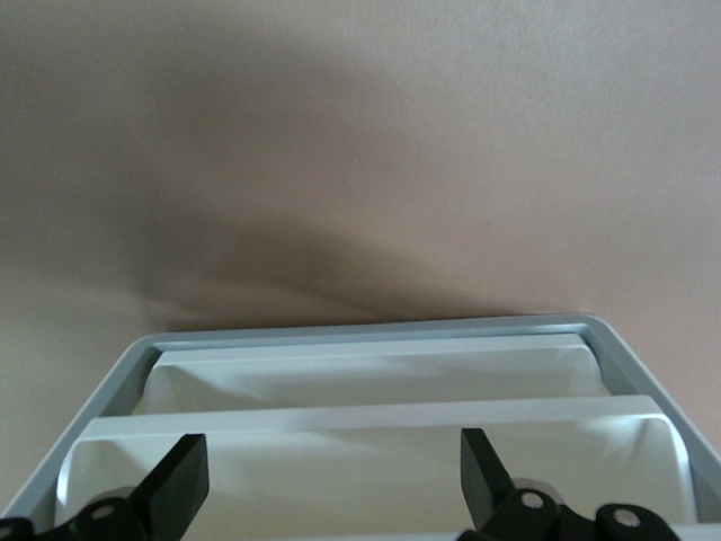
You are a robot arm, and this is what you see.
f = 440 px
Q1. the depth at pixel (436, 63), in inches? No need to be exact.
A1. approximately 8 in

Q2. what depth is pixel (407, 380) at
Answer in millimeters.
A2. approximately 245 mm

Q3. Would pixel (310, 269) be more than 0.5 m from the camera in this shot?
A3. no

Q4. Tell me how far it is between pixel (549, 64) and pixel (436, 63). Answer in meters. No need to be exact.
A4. approximately 0.05 m

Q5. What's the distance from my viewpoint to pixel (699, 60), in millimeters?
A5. approximately 192 mm

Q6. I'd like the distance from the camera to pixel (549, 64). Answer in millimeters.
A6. approximately 194 mm

